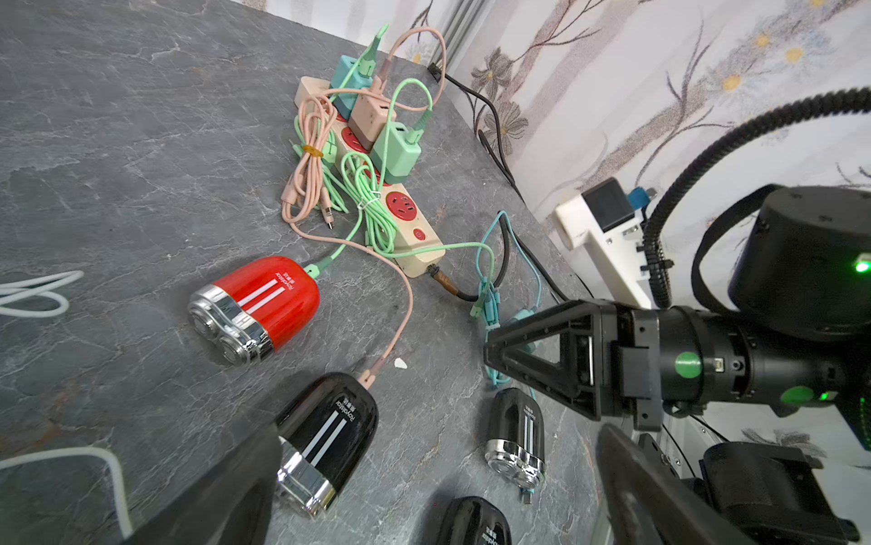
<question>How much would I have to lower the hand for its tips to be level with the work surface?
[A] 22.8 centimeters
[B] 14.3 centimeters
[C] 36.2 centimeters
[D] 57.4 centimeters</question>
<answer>[B] 14.3 centimeters</answer>
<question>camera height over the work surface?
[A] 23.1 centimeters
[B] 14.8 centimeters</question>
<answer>[A] 23.1 centimeters</answer>
